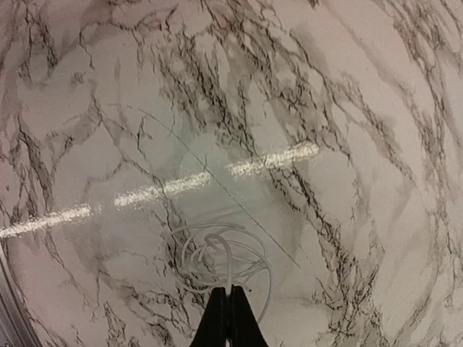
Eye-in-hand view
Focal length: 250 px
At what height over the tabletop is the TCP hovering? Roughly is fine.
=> around 4 inches
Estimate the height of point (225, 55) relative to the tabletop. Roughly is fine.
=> around 0 inches
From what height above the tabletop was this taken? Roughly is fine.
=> around 8 inches
